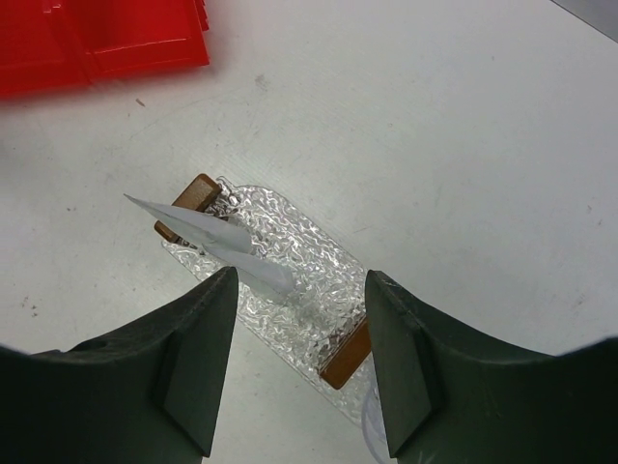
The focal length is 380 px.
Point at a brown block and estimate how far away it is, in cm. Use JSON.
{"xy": [354, 348], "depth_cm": 27.9}
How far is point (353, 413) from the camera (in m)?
0.349
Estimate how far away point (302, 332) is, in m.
0.356
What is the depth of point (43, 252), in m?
0.378
